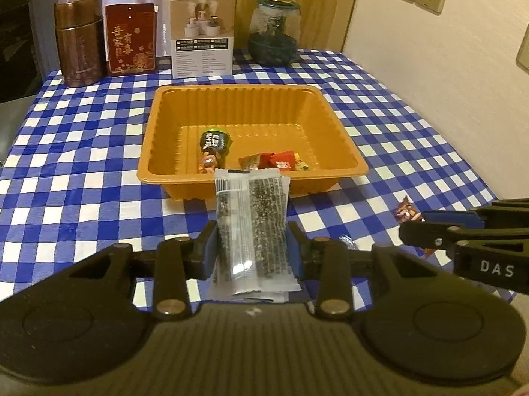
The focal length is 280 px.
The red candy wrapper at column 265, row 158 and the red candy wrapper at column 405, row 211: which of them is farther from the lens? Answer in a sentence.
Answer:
The red candy wrapper at column 265, row 158 is the farther one.
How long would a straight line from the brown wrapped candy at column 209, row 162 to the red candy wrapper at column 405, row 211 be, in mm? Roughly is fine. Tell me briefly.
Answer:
Estimated: 250 millimeters.
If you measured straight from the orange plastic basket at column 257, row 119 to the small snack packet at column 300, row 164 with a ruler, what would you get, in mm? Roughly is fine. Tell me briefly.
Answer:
Best guess: 125 millimeters.
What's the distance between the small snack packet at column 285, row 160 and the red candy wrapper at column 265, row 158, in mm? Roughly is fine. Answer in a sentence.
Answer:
They're about 34 millimeters apart.
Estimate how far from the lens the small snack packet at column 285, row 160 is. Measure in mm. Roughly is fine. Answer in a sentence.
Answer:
It's roughly 389 millimeters from the lens.
